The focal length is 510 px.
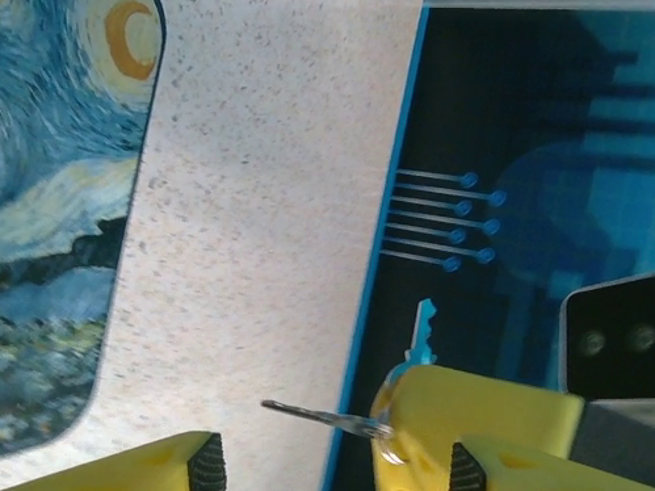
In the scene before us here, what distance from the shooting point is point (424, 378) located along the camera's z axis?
0.372ft

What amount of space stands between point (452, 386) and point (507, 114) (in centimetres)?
61.7

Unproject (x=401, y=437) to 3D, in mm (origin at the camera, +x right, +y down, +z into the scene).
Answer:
(16, 42, 109)

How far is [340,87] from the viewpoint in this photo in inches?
18.10

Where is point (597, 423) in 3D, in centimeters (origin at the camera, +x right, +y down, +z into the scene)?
(5.9, 3.8, 10.8)

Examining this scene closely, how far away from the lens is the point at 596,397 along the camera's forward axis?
0.17m

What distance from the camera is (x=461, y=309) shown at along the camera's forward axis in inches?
25.56

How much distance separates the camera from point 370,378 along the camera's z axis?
68.2 centimetres

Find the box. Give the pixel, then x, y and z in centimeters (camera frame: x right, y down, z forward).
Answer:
[13, 192], at (-7.0, -1.2, 11.4)

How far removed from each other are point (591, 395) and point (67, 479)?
165 millimetres

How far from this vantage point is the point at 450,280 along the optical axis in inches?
25.94

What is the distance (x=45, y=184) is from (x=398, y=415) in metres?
0.10

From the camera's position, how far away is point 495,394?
0.358ft

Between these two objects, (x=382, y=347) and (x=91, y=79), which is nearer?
(x=91, y=79)

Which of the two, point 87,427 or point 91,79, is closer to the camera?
point 91,79

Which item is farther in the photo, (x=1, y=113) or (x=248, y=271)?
(x=248, y=271)

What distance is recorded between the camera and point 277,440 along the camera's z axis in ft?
1.52

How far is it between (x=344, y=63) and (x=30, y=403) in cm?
39.6

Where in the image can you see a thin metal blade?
[315,415]
